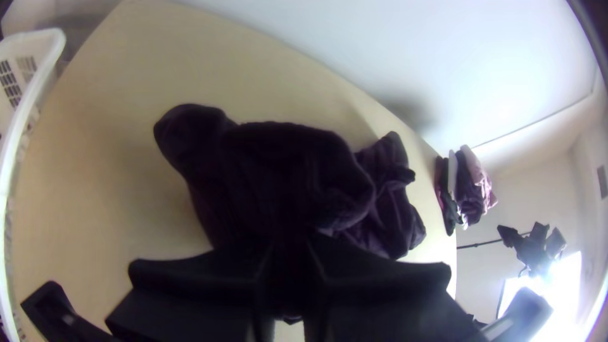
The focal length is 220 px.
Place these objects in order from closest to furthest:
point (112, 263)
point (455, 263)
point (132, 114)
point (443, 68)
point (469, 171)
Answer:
point (112, 263) < point (132, 114) < point (443, 68) < point (469, 171) < point (455, 263)

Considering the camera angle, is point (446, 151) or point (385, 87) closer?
point (385, 87)

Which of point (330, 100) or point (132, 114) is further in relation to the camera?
point (330, 100)

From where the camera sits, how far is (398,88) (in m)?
0.630

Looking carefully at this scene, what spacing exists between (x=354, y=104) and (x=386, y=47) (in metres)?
0.217

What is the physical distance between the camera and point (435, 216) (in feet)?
1.938

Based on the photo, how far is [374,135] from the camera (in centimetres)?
47.4

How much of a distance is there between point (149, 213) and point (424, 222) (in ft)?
2.083

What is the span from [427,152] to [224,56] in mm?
734

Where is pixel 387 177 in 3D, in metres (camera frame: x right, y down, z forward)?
(0.168, 0.003, 0.347)

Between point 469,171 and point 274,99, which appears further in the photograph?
point 469,171

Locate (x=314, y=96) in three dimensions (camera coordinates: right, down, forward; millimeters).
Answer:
(48, -147, 388)

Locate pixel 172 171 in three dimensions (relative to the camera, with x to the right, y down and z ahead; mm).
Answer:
(-127, -4, 216)

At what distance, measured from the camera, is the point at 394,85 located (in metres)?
0.618

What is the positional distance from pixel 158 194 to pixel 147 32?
0.254 m

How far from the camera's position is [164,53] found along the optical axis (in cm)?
24.1

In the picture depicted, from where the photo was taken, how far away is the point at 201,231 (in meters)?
0.217

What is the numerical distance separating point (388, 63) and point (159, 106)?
0.595m

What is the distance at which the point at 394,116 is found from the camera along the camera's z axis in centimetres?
58.3

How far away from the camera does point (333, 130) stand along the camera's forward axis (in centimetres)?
38.9

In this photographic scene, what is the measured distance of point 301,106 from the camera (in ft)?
1.181

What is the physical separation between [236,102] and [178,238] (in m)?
0.194

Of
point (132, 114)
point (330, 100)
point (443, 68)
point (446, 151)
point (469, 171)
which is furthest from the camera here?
point (446, 151)
